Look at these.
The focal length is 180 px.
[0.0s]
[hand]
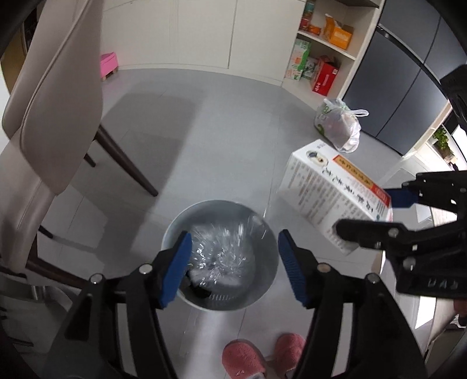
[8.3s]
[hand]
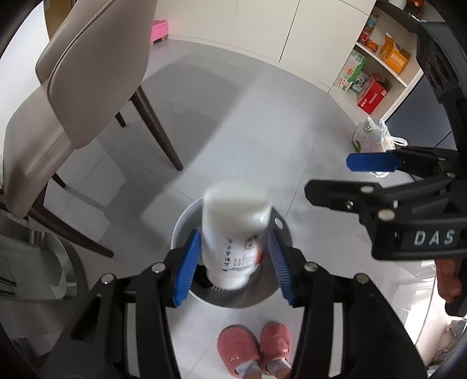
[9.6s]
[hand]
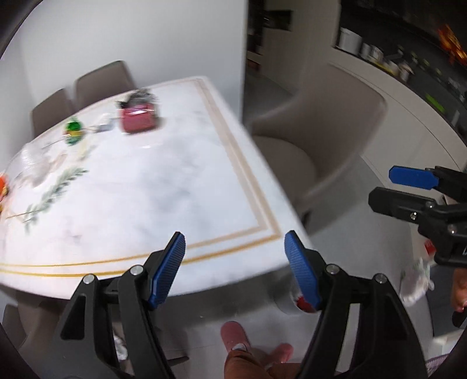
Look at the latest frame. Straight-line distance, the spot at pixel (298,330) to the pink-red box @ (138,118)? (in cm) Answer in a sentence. The 3D distance between the spot at pixel (298,330) and the pink-red box @ (138,118) comes to 109.5 centimeters.
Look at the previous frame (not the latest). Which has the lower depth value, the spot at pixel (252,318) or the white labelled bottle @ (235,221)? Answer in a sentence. Out of the spot at pixel (252,318) and the white labelled bottle @ (235,221), closest to the camera is the white labelled bottle @ (235,221).
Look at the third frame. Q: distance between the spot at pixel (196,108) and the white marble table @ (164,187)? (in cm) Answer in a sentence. Measured point to point, the spot at pixel (196,108) and the white marble table @ (164,187) are 27.5 centimeters apart.
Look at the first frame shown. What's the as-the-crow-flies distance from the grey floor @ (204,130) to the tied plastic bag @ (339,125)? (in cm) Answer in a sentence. Measured in 3D, the distance from the grey floor @ (204,130) to the tied plastic bag @ (339,125) is 72.0 centimeters.
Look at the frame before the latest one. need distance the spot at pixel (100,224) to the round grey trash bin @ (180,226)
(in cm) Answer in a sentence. The direct distance between the spot at pixel (100,224) and the round grey trash bin @ (180,226) works out to 44.4 centimeters.
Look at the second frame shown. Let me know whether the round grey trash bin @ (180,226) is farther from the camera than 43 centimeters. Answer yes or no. No
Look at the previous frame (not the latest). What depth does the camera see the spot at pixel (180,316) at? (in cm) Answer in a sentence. The spot at pixel (180,316) is at a depth of 44.1 centimeters.
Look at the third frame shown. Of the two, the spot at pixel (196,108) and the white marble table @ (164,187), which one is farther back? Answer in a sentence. Between the spot at pixel (196,108) and the white marble table @ (164,187), the more distant from the lens is the spot at pixel (196,108).
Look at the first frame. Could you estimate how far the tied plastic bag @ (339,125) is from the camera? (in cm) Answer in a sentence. Looking through the camera, the tied plastic bag @ (339,125) is about 81.6 centimeters away.
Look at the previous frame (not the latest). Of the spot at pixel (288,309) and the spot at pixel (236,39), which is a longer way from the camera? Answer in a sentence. Of the spot at pixel (288,309) and the spot at pixel (236,39), the one farther from the camera is the spot at pixel (236,39).
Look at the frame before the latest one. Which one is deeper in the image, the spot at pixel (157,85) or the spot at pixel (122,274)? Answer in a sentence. Between the spot at pixel (122,274) and the spot at pixel (157,85), the more distant from the lens is the spot at pixel (157,85).
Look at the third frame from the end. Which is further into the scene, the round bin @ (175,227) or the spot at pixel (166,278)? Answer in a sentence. Checking the round bin @ (175,227) against the spot at pixel (166,278), the farther from the camera turns out to be the round bin @ (175,227).
